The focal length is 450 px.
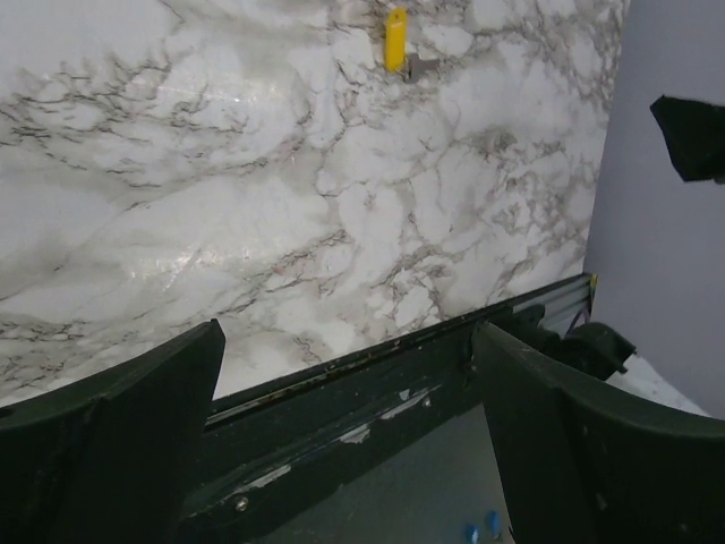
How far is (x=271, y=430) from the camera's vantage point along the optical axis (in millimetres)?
373

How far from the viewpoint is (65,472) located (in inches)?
2.87

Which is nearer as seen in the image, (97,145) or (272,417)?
(97,145)

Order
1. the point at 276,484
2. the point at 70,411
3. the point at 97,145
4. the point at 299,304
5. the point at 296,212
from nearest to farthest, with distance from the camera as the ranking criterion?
the point at 70,411 < the point at 97,145 < the point at 296,212 < the point at 299,304 < the point at 276,484

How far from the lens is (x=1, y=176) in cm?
21.5

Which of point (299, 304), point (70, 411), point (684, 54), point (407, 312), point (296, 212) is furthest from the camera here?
point (684, 54)

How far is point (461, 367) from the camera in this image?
56.8cm

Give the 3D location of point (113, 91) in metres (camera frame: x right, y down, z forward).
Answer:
(-0.137, -0.102, 0.240)

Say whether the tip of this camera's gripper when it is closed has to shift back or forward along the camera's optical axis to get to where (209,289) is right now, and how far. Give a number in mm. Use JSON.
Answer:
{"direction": "forward", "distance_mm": 156}

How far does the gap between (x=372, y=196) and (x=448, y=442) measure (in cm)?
36.4

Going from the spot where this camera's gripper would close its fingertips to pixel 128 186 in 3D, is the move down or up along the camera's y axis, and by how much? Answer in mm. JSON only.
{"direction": "up", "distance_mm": 71}

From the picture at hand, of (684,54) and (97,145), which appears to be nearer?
(97,145)

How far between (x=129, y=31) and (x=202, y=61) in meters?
0.04

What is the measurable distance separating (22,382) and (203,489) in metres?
0.15

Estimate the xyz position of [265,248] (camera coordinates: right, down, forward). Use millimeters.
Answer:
(-74, -21, 329)

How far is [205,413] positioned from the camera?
0.14 meters

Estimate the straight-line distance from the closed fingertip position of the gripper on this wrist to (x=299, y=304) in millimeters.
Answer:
220

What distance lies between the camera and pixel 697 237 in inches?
27.56

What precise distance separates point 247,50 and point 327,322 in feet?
0.72

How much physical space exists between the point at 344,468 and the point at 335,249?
229 mm

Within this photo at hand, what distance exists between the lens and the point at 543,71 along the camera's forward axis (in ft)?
1.79

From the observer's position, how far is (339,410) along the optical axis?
1.403ft

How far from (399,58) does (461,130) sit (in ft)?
0.39

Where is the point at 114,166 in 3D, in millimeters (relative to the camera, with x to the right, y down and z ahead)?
(-142, -63, 248)

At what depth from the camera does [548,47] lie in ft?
1.78

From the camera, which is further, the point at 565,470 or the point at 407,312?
the point at 407,312

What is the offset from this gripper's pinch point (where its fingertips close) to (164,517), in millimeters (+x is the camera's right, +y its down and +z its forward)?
(-43, 41, -40)
